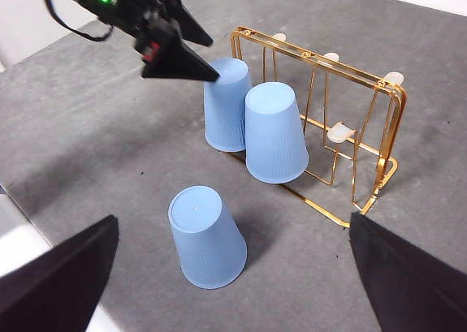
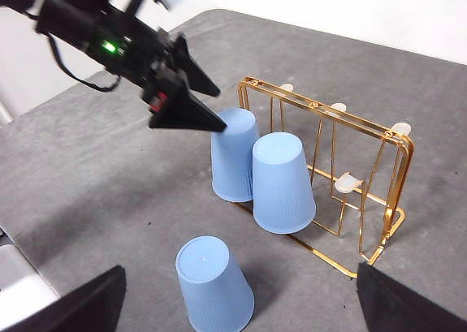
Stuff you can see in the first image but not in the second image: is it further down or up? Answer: down
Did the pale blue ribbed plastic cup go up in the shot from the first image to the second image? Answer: no
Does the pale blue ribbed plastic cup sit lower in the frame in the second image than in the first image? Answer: yes
